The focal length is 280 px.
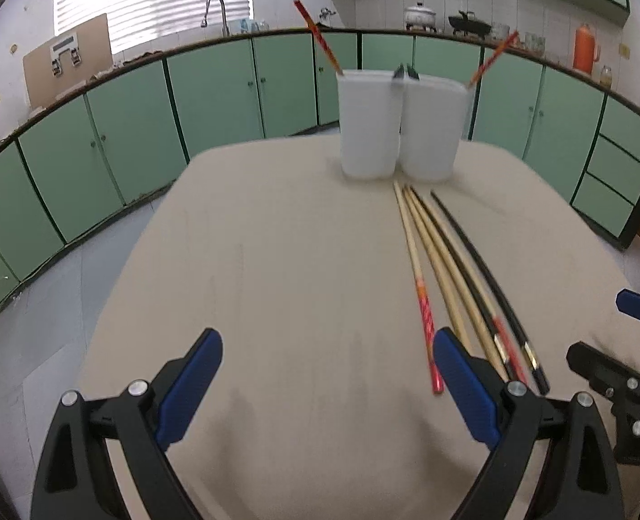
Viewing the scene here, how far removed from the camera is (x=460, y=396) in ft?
0.272

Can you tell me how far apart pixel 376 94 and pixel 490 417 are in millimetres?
281

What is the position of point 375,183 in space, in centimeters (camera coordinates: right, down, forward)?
(6.5, -9.0, 31.3)

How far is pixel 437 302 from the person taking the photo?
190 mm

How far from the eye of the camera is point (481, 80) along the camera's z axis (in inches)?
44.36

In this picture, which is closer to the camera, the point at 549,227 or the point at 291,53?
the point at 549,227

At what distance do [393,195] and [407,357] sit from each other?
0.190 metres

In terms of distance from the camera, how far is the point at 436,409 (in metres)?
0.134

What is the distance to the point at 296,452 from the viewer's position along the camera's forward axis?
0.124m

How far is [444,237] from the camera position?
0.239 metres

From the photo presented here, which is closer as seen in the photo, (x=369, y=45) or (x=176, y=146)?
(x=176, y=146)

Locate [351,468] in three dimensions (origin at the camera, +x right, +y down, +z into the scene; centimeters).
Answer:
(1.6, 11.1, 11.6)

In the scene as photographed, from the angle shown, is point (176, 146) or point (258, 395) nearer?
point (258, 395)

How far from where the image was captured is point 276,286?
0.211m

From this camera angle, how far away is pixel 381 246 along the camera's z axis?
9.26 inches

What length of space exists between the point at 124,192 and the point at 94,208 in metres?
0.203

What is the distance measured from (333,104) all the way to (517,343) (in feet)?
6.668

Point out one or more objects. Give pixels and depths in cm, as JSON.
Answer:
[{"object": "beige tabletop", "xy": [259, 278], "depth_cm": 21.8}]
